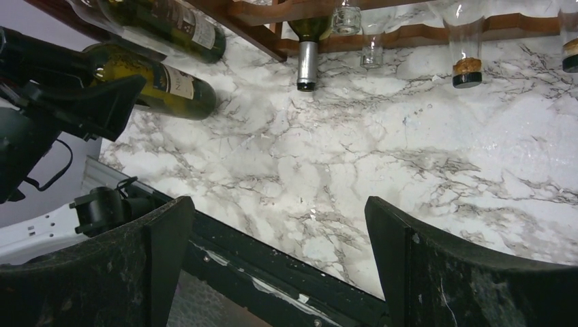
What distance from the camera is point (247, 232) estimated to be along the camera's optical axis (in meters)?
0.53

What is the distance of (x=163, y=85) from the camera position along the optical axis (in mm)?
420

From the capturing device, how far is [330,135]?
0.45 metres

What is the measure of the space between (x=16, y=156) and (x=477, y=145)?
51.7 centimetres

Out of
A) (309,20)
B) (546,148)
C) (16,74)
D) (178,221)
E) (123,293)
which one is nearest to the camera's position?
(123,293)

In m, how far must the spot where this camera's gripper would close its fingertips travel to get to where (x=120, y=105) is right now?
0.29

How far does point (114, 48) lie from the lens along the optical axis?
366 mm

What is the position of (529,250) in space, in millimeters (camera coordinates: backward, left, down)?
(-334, -274, 97)

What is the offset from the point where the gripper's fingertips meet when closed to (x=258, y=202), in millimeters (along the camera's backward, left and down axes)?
(-366, 50, 46)

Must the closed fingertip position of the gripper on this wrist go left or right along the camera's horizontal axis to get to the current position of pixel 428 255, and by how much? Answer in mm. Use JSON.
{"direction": "right", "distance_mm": 44}

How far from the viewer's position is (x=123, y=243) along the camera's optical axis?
8.8 cm

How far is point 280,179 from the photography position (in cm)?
49.5

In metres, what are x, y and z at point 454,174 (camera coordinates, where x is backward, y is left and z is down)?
(-0.373, -0.209, 0.011)

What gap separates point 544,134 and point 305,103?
1.009 ft

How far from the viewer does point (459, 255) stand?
0.07 m

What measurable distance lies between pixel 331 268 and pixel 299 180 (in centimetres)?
14.3

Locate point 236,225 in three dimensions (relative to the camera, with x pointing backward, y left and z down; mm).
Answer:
(-537, 98, 109)

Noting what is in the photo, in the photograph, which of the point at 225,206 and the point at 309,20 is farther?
the point at 225,206

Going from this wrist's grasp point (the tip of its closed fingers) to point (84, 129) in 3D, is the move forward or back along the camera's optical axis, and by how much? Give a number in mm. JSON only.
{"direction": "forward", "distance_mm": 167}

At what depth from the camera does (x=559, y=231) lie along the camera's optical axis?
32.2 cm

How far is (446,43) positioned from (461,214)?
0.22 meters

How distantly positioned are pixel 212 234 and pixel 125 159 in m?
0.32

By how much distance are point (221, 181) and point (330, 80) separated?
26.9 cm

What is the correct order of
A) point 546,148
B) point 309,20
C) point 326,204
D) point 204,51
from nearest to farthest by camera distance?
point 546,148, point 309,20, point 326,204, point 204,51

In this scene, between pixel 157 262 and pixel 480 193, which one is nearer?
pixel 157 262

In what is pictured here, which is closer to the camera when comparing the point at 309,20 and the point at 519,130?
the point at 519,130

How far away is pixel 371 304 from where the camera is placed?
419 millimetres
